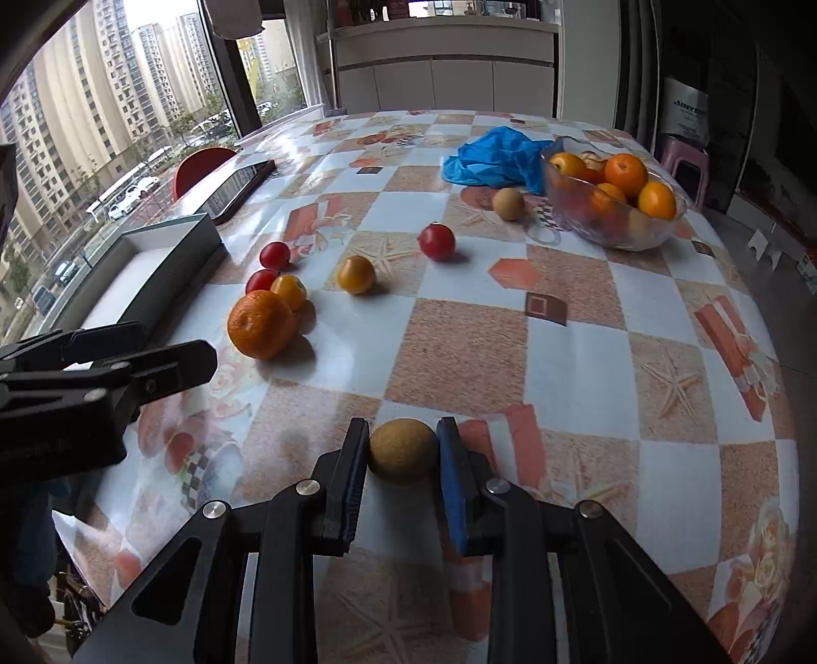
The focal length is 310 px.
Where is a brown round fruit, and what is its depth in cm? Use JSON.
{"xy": [404, 446], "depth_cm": 10.5}
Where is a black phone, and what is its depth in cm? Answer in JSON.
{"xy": [225, 201], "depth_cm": 30.9}
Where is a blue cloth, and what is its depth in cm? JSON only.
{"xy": [503, 158], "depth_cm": 23.3}
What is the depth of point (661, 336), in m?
0.142
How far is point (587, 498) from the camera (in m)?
0.105
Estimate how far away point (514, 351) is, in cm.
15.1
